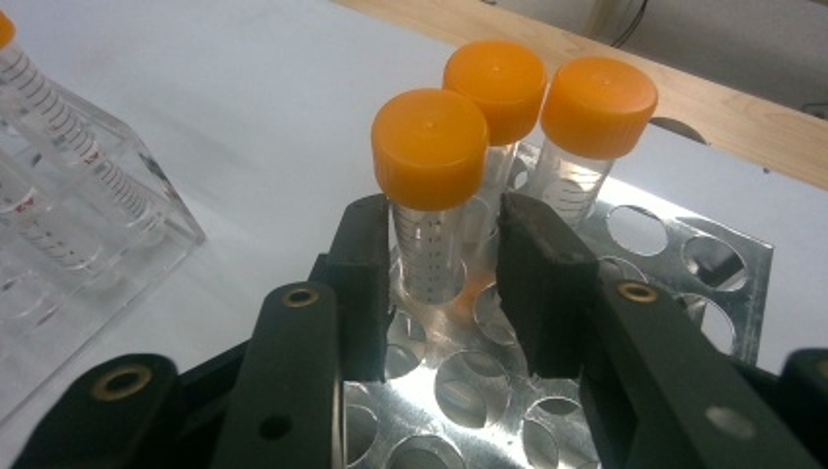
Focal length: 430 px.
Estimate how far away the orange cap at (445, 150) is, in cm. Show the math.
Actual size ≈ 1.9 cm
Edge pixels: (373, 150), (485, 150)
Apparent size = 485 − 373 = 112 px
Depth = focal length × actual size ÷ apparent size = 430 × 1.9 ÷ 112 = 7.3 cm
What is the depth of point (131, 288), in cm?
19.2
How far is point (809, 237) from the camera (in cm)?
22.5
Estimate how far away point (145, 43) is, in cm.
29.2
